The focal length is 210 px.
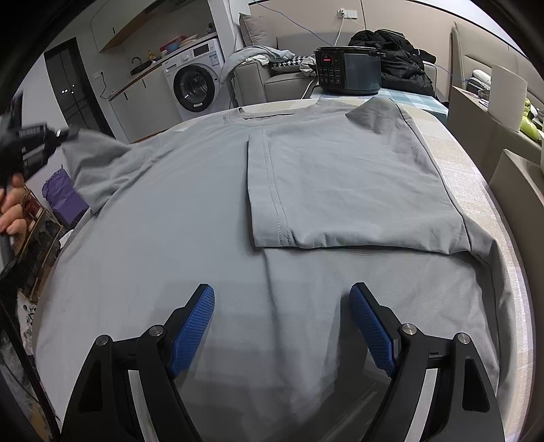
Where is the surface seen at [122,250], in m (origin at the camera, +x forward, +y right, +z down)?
(0.179, -0.175, 0.017)

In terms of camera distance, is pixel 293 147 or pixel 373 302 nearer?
pixel 373 302

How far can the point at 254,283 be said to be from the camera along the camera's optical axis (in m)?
0.135

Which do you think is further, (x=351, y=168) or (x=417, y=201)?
(x=351, y=168)

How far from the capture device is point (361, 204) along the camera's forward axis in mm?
163

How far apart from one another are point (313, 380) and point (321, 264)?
0.244ft

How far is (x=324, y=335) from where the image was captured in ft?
0.348

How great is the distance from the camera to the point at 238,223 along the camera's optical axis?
0.572 ft

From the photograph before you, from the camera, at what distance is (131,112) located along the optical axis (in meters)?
1.865

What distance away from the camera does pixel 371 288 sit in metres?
0.118

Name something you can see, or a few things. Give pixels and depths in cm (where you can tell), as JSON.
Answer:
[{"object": "black multicooker", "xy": [347, 73], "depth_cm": 59.7}, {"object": "gray T-shirt", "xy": [190, 218], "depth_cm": 18.8}, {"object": "washing machine", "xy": [196, 81], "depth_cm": 145.6}, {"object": "round table", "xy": [476, 176]}]

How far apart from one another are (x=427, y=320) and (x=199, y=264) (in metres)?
0.162

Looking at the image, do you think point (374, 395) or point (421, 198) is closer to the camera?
point (374, 395)

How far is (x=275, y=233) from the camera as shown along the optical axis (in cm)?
15.6

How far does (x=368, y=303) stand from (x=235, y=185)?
0.568 feet

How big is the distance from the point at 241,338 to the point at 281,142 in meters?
0.220

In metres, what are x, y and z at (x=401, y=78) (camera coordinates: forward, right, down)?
(0.696, 0.606, -0.796)

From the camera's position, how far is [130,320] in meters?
0.125
